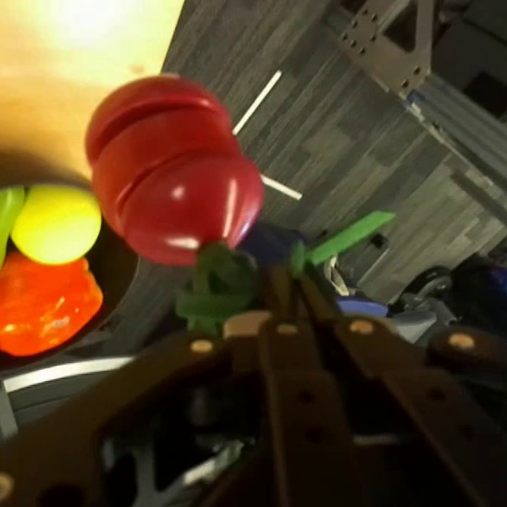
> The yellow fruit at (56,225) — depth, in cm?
~36.0 cm
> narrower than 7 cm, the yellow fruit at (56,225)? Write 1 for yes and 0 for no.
1
